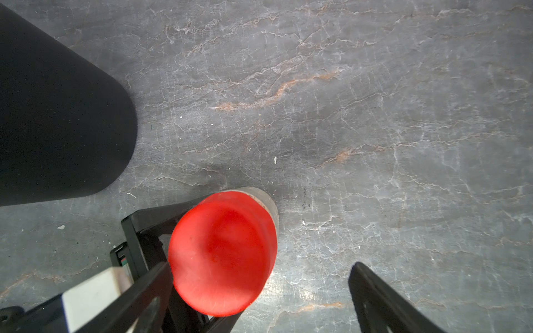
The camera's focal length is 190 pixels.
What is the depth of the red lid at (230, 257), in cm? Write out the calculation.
Physical size ≈ 6.3 cm
Edge pixels: (176, 226), (267, 278)
Size in pixels = sqrt((267 - 176)^2 + (278 - 226)^2) = 105 px
Depth = focal length * physical size / size in pixels = 190 * 6.3 / 105 = 11.4 cm
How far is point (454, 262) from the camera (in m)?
0.214
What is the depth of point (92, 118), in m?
0.202
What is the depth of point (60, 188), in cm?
20.7
